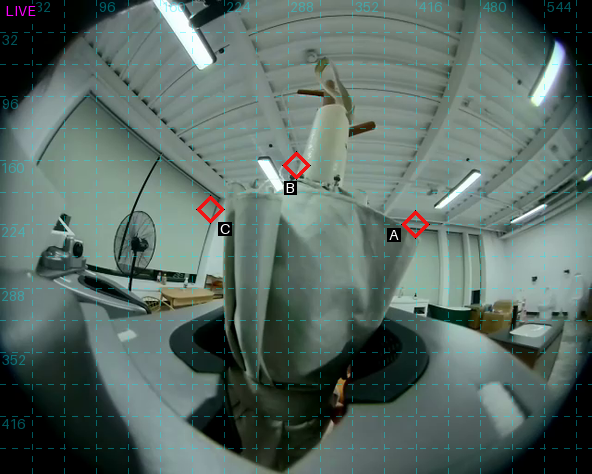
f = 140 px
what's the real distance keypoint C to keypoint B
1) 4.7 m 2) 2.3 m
2
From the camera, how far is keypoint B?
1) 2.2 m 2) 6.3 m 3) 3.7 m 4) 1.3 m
1
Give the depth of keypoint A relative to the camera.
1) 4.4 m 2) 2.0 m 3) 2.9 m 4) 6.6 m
3
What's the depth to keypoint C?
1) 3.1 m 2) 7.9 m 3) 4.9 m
1
